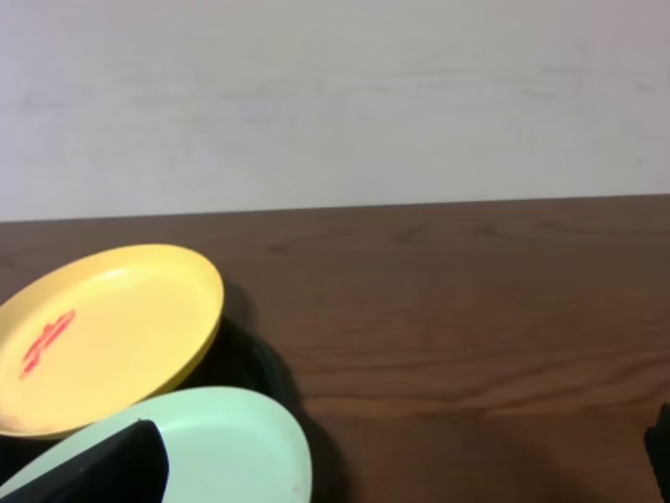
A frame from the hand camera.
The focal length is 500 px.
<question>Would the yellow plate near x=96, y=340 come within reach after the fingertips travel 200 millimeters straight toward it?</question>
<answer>No</answer>
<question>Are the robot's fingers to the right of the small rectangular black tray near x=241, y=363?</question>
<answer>Yes</answer>
